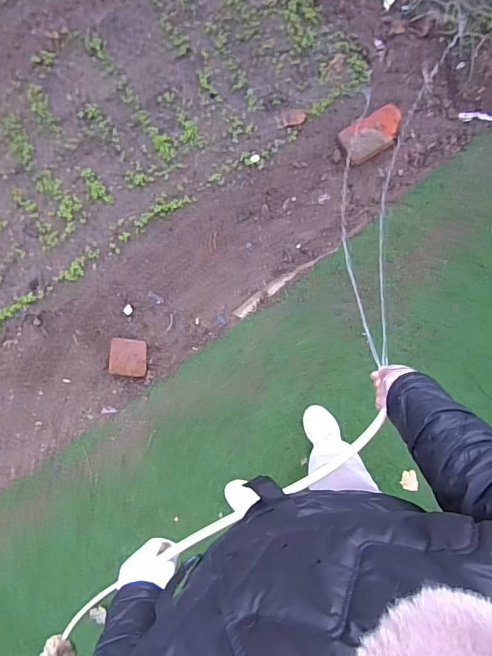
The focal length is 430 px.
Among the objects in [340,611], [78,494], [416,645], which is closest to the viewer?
[416,645]

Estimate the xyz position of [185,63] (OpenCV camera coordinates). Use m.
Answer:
(-0.195, -0.865, 1.634)

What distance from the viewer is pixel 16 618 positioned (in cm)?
132.2

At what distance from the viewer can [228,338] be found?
4.842 feet

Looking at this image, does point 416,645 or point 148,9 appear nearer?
point 416,645

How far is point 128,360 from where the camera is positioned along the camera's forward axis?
1421mm

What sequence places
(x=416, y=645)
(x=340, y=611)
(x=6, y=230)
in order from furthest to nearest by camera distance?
1. (x=6, y=230)
2. (x=340, y=611)
3. (x=416, y=645)

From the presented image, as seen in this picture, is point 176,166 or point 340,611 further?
point 176,166

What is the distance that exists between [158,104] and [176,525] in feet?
4.577

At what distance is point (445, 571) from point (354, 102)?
62.84 inches

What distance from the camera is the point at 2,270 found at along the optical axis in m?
1.508

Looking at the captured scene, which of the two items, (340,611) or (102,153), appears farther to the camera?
(102,153)

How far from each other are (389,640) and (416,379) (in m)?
0.480

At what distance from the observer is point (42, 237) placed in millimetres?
1527

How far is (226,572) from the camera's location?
0.319 metres

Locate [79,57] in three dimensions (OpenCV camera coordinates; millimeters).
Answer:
(-546, -872, 1638)

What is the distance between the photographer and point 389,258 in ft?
4.908

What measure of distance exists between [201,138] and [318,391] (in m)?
0.925

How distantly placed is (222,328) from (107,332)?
0.374 meters

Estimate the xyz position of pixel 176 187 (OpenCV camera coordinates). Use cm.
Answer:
(-22.1, -44.3, 152.8)

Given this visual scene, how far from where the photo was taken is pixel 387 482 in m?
1.321

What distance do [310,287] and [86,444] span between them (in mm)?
916

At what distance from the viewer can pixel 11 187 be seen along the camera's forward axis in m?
1.558
